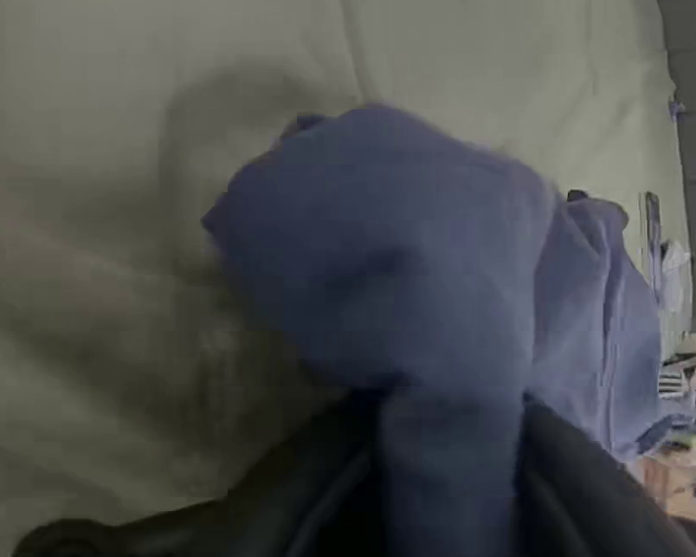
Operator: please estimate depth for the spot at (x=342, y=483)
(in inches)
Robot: Estimated at 3.0 inches.
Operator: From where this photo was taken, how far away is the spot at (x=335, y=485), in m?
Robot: Depth: 0.076 metres.
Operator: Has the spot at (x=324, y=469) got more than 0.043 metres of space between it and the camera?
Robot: yes
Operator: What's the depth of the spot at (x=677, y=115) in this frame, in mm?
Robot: Close to 865 millimetres.
